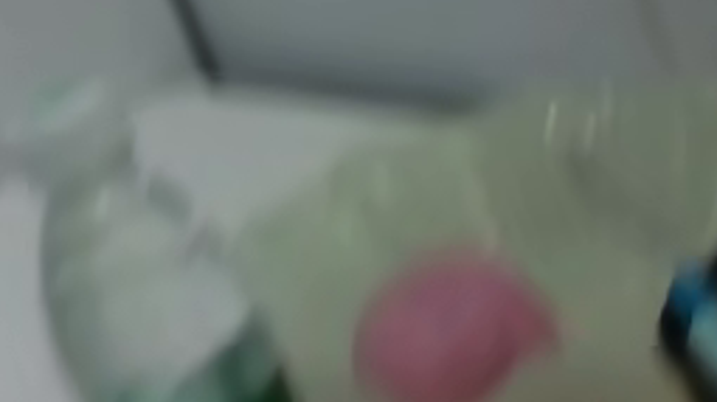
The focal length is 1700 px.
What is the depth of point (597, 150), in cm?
64.0
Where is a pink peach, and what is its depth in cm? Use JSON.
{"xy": [454, 344], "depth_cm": 52.1}
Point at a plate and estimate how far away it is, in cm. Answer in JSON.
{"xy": [625, 172], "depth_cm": 63.1}
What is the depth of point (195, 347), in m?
0.460
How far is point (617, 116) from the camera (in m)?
0.637
